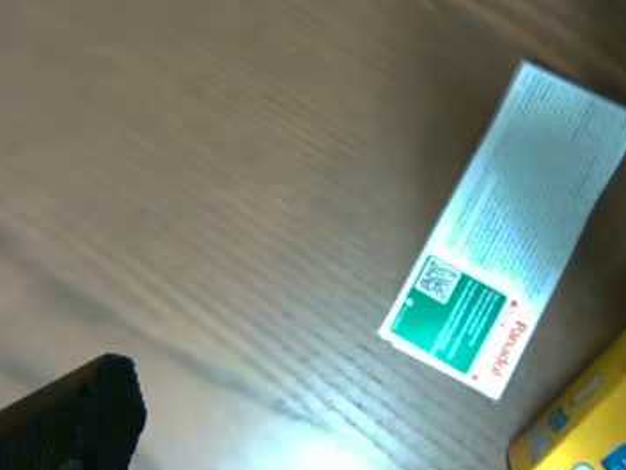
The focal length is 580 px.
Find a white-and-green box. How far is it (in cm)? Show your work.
Location: (485, 277)
Edge pixels: (437, 367), (584, 89)
Size in pixels = √((584 − 437)² + (367 − 89)²) = 314 px
Real size ≈ 11.9 cm
Depth = focal length × real size ÷ size in pixels = 580 × 11.9 ÷ 314 = 22.0 cm
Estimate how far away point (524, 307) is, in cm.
21.5
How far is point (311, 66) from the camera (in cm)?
26.1
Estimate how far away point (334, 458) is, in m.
0.240
